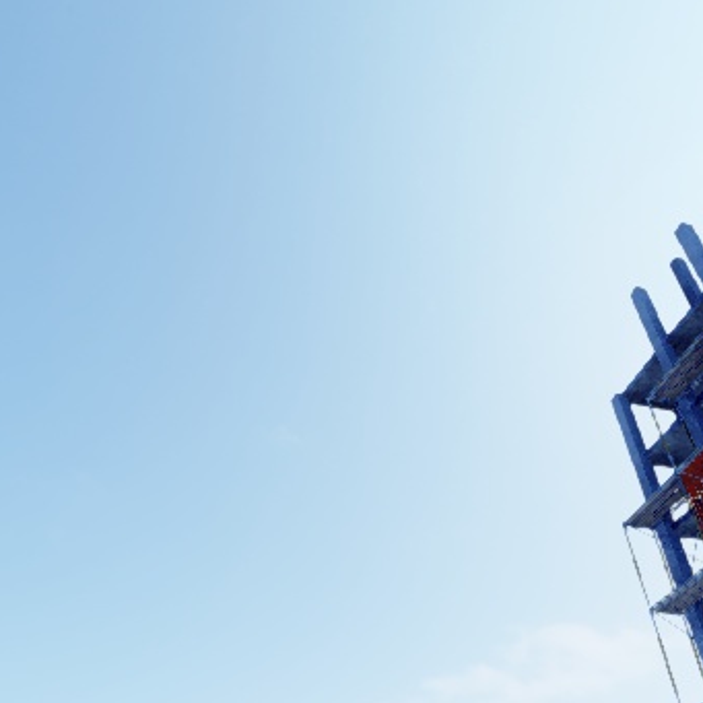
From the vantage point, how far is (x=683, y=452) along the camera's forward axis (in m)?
29.7

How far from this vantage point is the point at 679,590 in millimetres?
23068

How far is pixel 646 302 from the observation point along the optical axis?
32.6 meters

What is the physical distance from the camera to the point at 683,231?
30.4m

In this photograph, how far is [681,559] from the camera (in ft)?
86.1

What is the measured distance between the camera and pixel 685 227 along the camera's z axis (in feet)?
99.9
